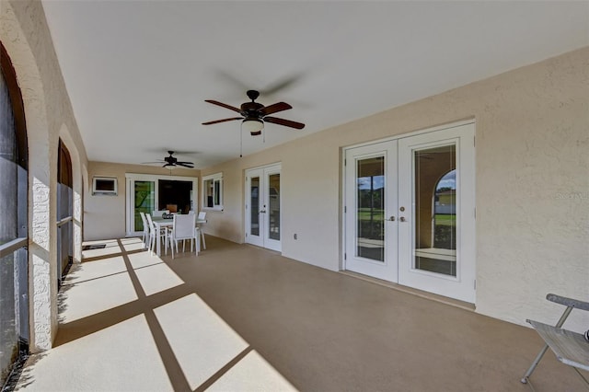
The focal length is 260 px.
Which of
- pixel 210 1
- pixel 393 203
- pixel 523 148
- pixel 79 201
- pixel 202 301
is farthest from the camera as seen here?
pixel 79 201

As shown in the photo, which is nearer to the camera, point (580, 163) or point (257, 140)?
point (580, 163)

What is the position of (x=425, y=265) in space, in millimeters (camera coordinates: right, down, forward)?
(1655, 877, 3248)

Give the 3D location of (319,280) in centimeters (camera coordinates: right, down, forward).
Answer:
(37, 124, 379)

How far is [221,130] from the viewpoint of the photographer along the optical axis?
445cm

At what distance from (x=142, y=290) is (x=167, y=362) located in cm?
178

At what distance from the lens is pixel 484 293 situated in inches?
103

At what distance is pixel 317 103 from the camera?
3.27m

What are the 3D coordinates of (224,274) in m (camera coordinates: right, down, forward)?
(-1.10, 1.23, 4.02)

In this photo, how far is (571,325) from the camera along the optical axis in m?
2.16

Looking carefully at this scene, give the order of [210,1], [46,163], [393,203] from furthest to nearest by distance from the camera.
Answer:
1. [393,203]
2. [46,163]
3. [210,1]

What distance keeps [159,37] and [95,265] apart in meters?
4.29

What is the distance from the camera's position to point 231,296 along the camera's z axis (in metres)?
3.12

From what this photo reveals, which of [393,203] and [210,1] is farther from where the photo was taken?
[393,203]

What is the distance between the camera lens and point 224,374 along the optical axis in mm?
1729

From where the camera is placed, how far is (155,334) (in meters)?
2.23

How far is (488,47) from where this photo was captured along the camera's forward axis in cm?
210

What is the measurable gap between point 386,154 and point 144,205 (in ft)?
25.8

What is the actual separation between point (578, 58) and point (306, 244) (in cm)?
397

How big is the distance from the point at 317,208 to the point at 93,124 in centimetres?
394

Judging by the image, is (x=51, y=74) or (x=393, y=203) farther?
(x=393, y=203)

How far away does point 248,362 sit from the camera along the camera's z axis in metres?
1.87

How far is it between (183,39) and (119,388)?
2.44 metres
